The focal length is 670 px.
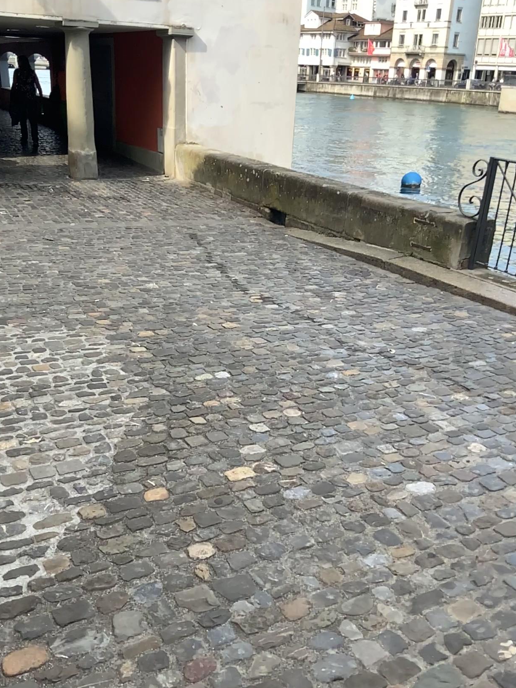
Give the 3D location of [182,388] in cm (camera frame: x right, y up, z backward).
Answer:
(-41, -24, -360)

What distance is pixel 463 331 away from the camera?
490 centimetres

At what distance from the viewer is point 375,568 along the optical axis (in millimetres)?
2310

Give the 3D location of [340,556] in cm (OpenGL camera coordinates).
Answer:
(29, -74, -236)

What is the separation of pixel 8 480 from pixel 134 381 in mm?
1083

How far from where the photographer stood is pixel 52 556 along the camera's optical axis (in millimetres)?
2250

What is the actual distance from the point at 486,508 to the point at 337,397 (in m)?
1.12

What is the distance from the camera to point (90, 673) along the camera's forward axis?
1.81 m

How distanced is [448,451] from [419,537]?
754mm

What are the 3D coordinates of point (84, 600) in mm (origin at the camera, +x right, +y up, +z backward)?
(-534, -789, -2069)

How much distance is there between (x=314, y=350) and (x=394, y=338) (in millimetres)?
685

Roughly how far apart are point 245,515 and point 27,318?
2.49m

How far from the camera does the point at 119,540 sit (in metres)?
2.35

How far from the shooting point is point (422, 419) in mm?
3472

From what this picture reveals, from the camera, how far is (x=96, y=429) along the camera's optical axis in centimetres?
310

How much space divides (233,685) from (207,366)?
2258mm

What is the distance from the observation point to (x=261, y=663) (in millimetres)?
1897

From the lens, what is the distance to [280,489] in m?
2.73
